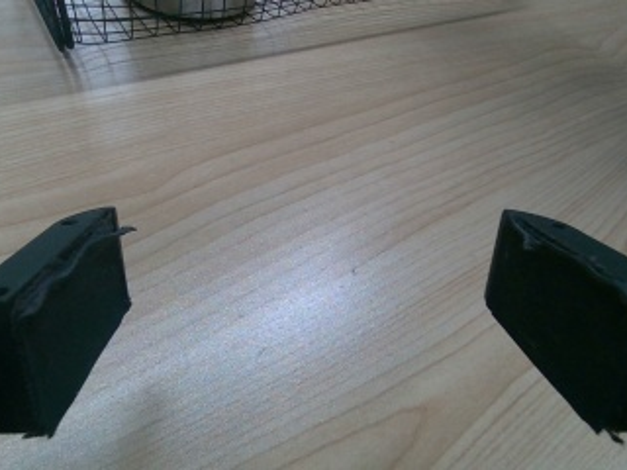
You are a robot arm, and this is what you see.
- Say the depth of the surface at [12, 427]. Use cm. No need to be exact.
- 6 cm.
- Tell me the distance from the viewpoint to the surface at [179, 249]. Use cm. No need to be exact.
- 16 cm.
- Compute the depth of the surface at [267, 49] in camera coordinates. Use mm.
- 247 mm.
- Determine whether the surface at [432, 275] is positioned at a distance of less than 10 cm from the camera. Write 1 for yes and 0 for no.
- 0
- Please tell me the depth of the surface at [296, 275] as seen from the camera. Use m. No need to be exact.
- 0.16 m.
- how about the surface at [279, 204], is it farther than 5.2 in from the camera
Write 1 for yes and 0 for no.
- 1
